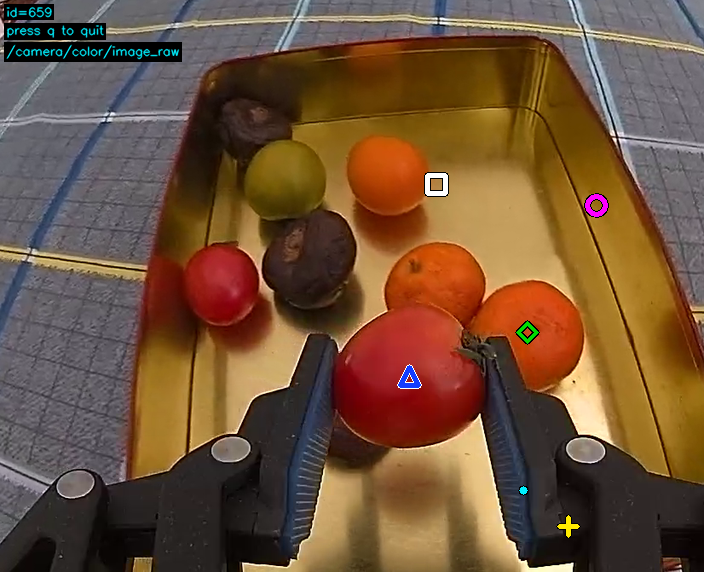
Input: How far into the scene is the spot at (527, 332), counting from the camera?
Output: Roughly 16.6 cm
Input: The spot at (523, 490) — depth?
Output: Roughly 8.0 cm
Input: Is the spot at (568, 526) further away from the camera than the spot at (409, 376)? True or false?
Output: False
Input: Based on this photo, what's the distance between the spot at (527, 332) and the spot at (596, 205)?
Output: Roughly 8.0 cm
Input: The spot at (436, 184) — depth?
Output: Roughly 24.6 cm
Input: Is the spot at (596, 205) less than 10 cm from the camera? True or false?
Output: False
